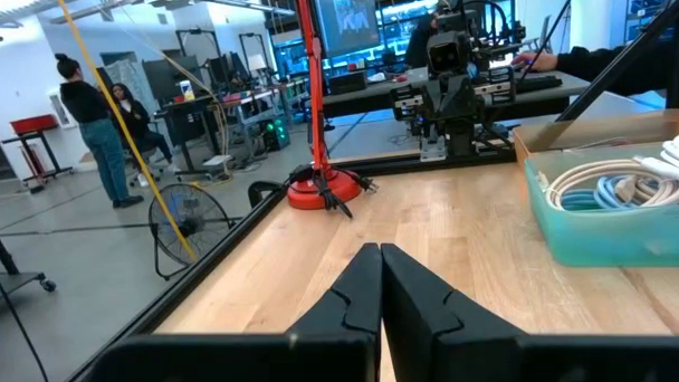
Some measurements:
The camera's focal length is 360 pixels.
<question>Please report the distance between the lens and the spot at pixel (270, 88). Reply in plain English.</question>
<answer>The camera sees the spot at pixel (270, 88) at a depth of 5.16 m.</answer>
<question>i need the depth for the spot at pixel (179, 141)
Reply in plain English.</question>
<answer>The spot at pixel (179, 141) lies at roughly 4.64 m from the camera.</answer>
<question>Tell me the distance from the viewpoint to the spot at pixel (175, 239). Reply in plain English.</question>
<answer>From where the picture was taken, the spot at pixel (175, 239) is about 2.29 m away.</answer>
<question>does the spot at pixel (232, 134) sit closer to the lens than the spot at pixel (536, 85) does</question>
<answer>No</answer>
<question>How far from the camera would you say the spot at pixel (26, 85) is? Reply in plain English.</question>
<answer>The camera depth at the spot at pixel (26, 85) is 5.28 m.</answer>
